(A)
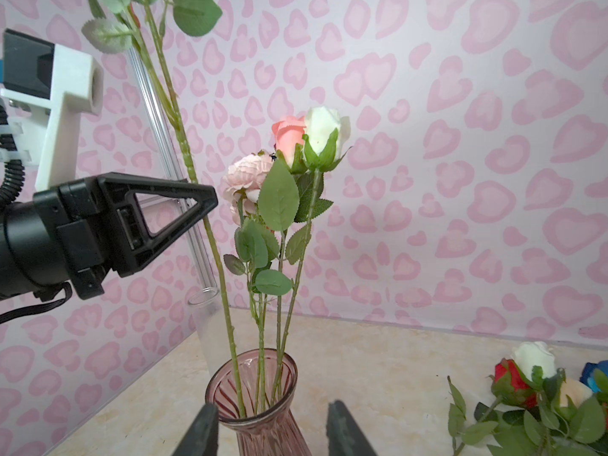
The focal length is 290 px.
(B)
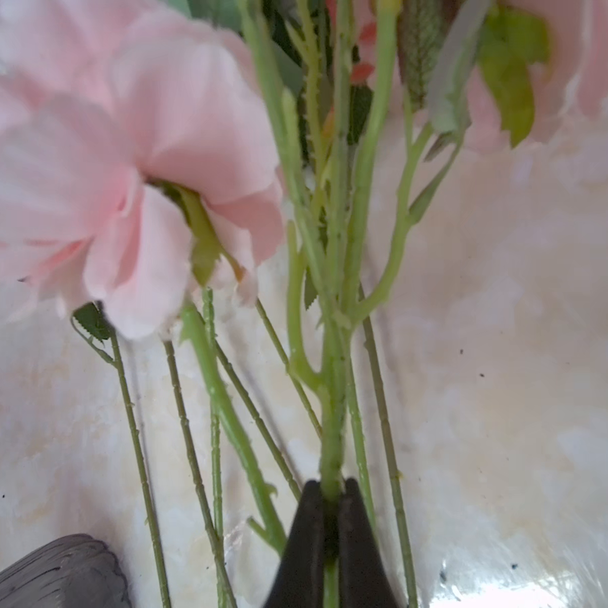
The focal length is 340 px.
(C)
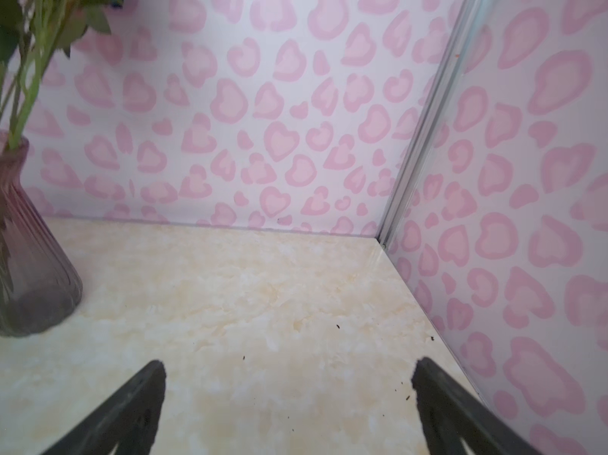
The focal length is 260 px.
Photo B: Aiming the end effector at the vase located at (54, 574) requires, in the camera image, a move down.
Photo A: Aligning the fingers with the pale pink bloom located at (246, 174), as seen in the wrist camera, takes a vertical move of 0.020 m up.
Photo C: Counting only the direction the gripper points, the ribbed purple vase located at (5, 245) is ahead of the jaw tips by 0.171 m.
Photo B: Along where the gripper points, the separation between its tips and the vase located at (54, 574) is 0.063 m.
